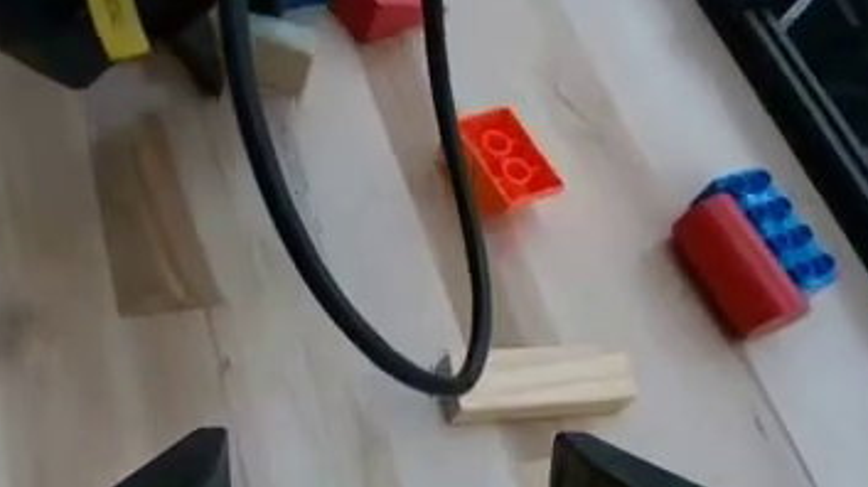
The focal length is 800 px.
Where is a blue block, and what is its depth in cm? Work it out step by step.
Position in the image: (748, 185)
Edge pixels: (718, 177), (834, 270)
Apparent size = √((834 - 718)² + (270 - 177)²) = 149 px
True size ≈ 6.6 cm
Depth = focal length · true size / apparent size = 800 · 6.6 / 149 = 35.4 cm
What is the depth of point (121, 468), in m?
0.270
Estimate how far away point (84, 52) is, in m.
0.261
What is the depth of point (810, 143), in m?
0.418
